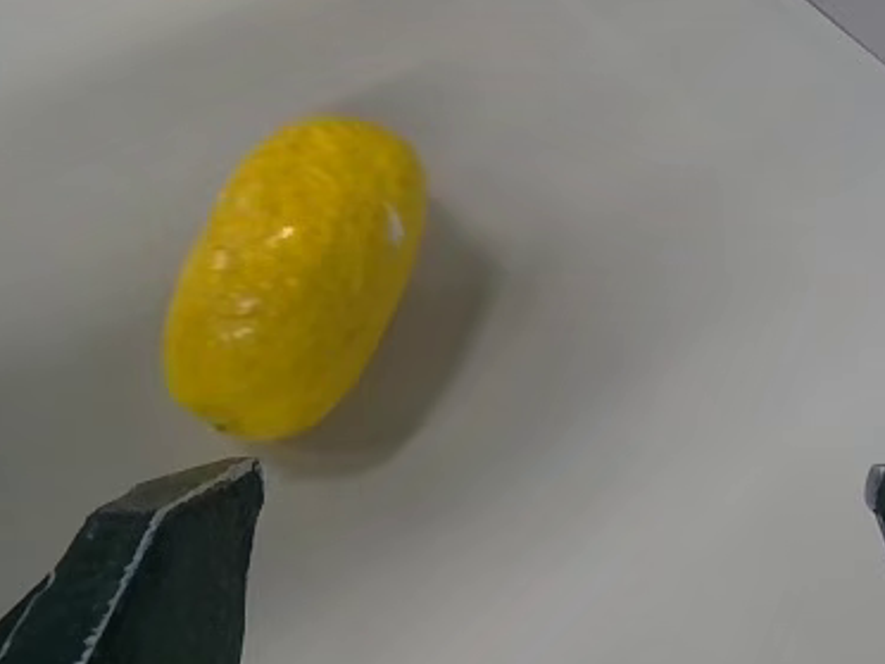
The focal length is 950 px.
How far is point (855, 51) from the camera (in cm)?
29.6
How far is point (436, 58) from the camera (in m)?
0.268
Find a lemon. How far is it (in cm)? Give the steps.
Position in the image: (298, 277)
Opposite edges: (219, 430), (372, 123)
Size in pixels = √((372 - 219)² + (430 - 123)²) = 343 px
Physical size ≈ 7.4 cm
Distance = focal length · physical size / size in pixels = 950 · 7.4 / 343 = 20.5 cm
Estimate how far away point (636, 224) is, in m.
0.254
